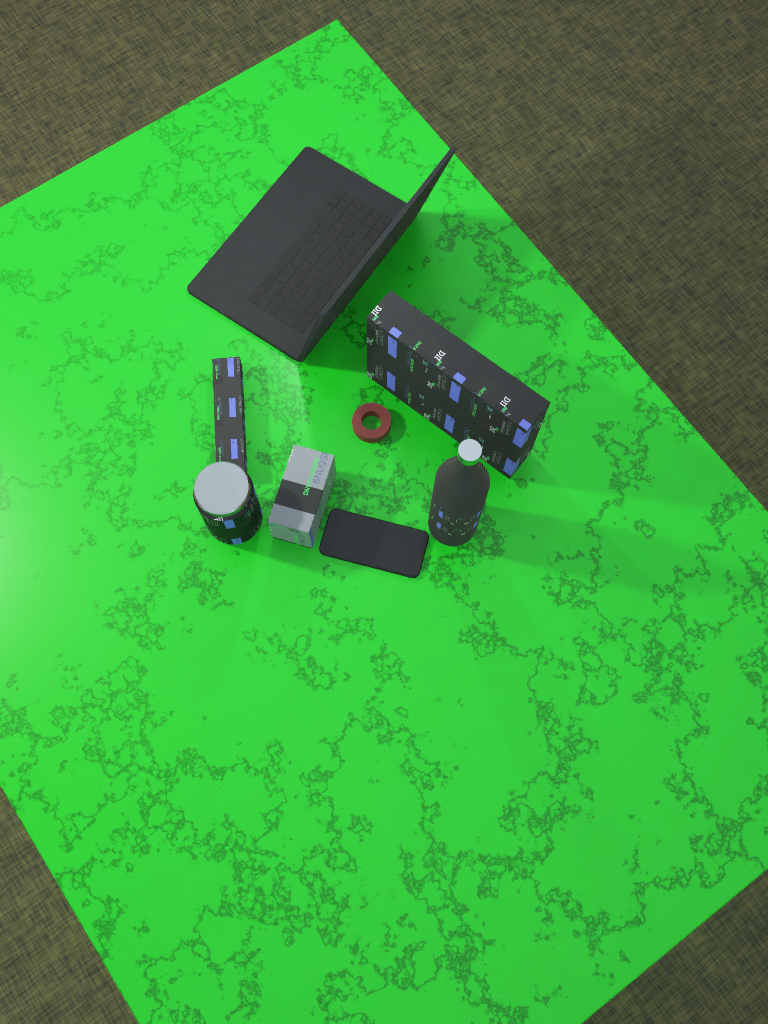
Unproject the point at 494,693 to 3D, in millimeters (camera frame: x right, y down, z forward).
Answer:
(161, 265, 1501)

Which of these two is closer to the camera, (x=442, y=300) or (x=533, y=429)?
(x=533, y=429)

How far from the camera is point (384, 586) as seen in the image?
1550 millimetres

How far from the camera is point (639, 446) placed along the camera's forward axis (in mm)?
1626

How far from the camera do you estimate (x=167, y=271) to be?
1.717 metres

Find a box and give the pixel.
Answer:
(229, 411)

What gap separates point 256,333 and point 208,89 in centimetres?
146.0

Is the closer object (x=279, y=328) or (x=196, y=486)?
(x=196, y=486)

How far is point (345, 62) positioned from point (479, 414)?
0.794 m

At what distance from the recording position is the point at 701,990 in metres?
2.115

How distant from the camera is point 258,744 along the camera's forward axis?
4.840ft

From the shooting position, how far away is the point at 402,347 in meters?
1.477

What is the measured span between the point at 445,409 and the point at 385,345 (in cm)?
13.4

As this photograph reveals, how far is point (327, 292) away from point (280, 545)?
1.429 feet

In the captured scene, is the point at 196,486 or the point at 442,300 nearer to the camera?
the point at 196,486

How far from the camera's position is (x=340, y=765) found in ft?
4.813

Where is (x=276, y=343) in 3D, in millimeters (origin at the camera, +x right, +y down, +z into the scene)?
(-174, -273, 1664)

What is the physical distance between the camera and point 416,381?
1.542 metres
